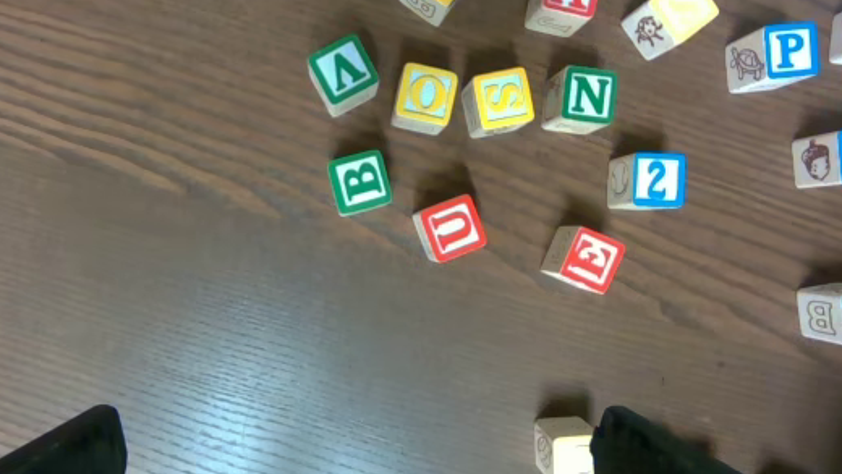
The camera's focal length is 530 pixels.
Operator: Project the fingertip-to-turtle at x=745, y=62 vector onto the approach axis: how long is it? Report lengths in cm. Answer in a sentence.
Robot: The gripper's remaining advance to be level with the turtle at x=745, y=62 is 25.4 centimetres.
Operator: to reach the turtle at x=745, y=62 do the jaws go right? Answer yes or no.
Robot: yes
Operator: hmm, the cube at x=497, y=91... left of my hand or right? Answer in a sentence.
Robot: With respect to the fingers, the cube at x=497, y=91 is located on the right.
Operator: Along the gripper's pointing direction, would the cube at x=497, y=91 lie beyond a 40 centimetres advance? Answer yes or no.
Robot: no
